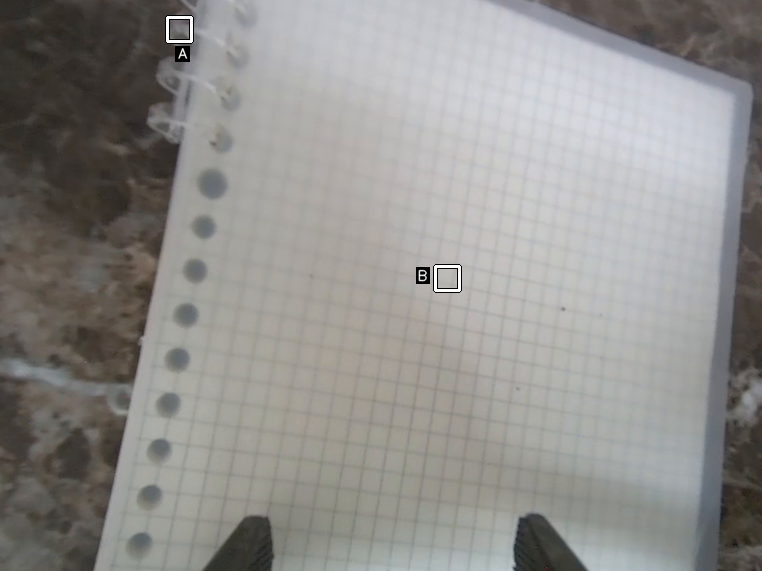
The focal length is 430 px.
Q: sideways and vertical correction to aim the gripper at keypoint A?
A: Left: 0.052 meters and up: 0.094 meters
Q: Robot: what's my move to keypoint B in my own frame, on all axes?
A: Right: 0.015 meters, up: 0.040 meters and forward: 0.042 meters
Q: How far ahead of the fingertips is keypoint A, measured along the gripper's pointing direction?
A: 0.060 meters
